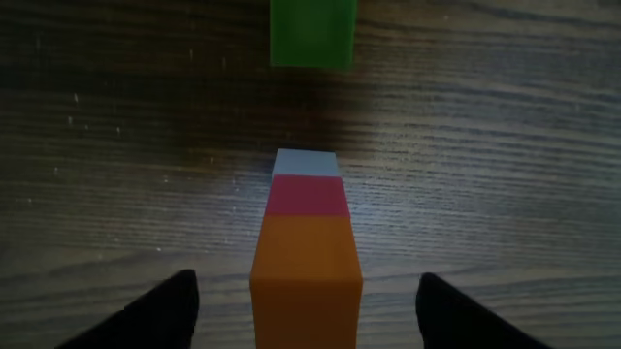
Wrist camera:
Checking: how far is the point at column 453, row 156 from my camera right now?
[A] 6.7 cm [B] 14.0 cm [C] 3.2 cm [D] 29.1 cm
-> [B]
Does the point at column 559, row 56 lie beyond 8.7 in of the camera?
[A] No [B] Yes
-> [A]
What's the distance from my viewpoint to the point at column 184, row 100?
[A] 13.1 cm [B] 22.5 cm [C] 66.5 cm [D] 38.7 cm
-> [A]
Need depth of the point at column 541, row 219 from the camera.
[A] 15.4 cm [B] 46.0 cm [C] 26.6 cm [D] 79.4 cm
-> [A]
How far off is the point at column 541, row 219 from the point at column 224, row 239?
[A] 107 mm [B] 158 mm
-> [B]
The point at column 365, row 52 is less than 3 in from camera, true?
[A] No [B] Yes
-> [A]
